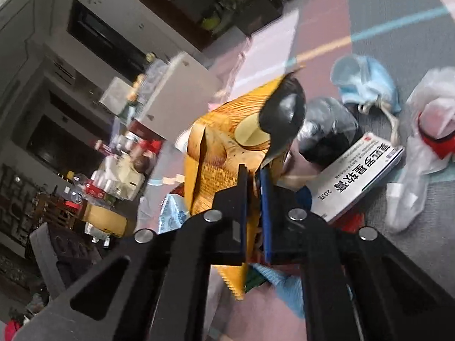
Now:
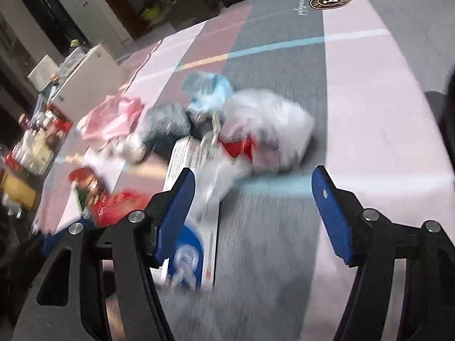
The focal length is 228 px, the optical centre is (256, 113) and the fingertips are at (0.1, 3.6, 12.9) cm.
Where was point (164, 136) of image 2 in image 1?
[329, 137]
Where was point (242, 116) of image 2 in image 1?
[449, 103]
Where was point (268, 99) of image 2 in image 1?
out of view
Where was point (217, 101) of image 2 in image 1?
[382, 87]
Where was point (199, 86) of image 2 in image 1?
[351, 73]
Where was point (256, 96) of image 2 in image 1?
[447, 78]
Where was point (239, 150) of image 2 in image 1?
[452, 143]
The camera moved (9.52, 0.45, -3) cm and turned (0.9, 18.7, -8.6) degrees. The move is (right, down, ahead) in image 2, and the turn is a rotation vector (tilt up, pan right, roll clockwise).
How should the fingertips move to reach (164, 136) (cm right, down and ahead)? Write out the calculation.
Same point in image 1: (329, 137)
Lens distortion: too large to triangulate
Depth by eye ≈ 23.2 cm
Right of the camera ≈ -9.9 cm
Down from the camera ≈ 2.4 cm
Offset = (right, down, depth) − fingertips = (-9.9, 2.4, 23.2) − (0.1, 3.6, 12.9) = (-10.0, -1.2, 10.3) cm
Between the fingers? no
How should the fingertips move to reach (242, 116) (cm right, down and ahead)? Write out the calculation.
Same point in image 1: (449, 103)
Lens distortion: too large to triangulate
Depth by eye ≈ 17.2 cm
Right of the camera = (x − centre x) × depth / focal length = (242 − 256) × 17.2 / 228 = -1.1 cm
Down from the camera = (y − centre y) × depth / focal length = (116 − 113) × 17.2 / 228 = 0.2 cm
Offset = (right, down, depth) − fingertips = (-1.1, 0.2, 17.2) − (0.1, 3.6, 12.9) = (-1.2, -3.4, 4.3) cm
Between the fingers? no
